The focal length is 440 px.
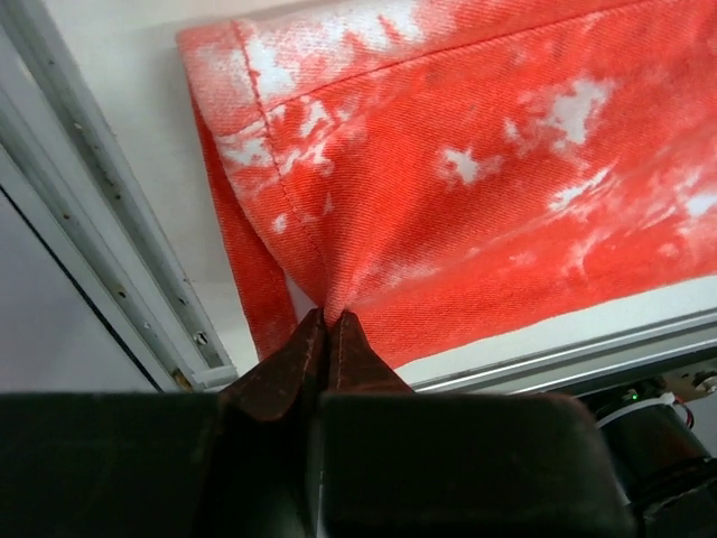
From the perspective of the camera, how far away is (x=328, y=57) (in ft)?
0.402

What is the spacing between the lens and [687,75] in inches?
5.99

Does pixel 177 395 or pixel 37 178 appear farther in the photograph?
pixel 37 178

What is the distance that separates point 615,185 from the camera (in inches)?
6.77

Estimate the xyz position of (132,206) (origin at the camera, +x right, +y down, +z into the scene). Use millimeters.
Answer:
(-77, -24, 156)

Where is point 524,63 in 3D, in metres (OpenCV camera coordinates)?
(0.055, -0.066, 0.137)

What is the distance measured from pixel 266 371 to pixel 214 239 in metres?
0.091

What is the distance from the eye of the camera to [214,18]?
0.119 m

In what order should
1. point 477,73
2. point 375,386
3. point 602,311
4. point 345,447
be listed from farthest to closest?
point 602,311
point 477,73
point 375,386
point 345,447

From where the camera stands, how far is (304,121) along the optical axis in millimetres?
129

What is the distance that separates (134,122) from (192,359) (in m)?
0.131

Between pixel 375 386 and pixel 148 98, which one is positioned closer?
pixel 375 386

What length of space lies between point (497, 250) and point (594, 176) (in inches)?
1.76

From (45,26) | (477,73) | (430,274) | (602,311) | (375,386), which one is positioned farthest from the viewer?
(602,311)

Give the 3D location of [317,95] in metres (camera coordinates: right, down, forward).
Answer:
(-0.009, -0.051, 0.127)

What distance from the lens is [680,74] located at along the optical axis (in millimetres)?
151

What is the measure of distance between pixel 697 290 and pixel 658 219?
0.110 meters

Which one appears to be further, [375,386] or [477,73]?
[477,73]

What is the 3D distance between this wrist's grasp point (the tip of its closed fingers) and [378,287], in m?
0.022

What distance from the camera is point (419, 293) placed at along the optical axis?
6.75 inches

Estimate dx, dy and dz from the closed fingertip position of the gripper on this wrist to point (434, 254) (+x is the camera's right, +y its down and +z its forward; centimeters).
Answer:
(3.6, -2.3, 1.3)

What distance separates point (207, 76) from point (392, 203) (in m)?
0.068

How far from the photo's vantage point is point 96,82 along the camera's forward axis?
0.124m

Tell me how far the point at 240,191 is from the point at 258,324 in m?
0.052

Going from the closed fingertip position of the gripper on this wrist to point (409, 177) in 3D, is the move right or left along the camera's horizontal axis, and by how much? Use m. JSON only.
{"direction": "right", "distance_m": 0.025}

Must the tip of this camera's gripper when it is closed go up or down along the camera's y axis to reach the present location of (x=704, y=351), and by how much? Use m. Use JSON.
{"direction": "down", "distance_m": 0.039}

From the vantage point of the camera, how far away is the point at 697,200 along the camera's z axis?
187 millimetres
